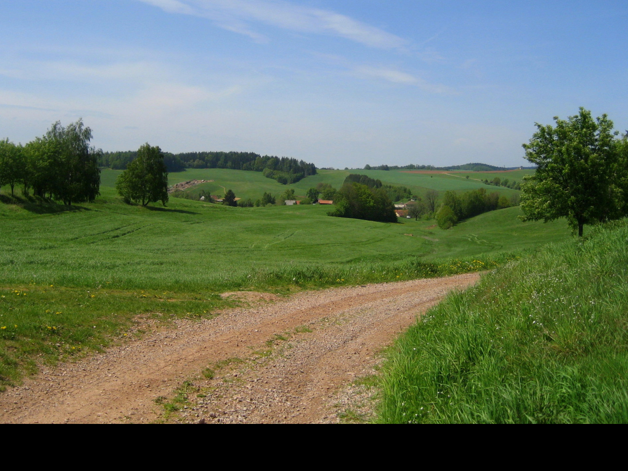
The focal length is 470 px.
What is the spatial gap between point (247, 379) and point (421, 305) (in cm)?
732

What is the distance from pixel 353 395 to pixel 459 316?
2760mm

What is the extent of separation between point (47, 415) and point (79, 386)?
1.09 m

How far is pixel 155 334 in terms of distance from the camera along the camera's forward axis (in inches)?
392

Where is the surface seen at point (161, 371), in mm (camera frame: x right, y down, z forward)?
(-2570, 2284, 7729)

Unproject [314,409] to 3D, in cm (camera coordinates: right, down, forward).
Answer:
(0, 244, 654)

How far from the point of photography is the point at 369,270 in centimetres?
2123

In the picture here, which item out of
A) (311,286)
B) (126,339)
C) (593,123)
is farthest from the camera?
(593,123)

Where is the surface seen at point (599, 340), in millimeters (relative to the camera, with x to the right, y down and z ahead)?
(3454, 1268, 5769)

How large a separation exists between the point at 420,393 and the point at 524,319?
2155 millimetres

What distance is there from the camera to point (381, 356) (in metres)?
8.85

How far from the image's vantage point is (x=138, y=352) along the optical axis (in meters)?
8.80

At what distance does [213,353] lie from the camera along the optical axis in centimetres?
874

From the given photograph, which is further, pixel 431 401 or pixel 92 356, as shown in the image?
pixel 92 356

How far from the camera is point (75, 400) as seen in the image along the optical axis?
6.45 metres

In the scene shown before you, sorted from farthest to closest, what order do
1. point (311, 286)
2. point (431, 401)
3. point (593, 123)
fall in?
point (593, 123) → point (311, 286) → point (431, 401)

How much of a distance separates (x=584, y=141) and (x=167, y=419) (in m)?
31.7

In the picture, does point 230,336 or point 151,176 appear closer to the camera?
point 230,336

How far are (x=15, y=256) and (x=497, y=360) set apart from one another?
27052 millimetres

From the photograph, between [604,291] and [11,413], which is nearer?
[11,413]

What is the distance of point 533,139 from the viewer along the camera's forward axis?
31.2m

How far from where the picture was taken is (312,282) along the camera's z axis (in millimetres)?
17602

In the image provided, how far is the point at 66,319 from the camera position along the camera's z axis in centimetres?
951
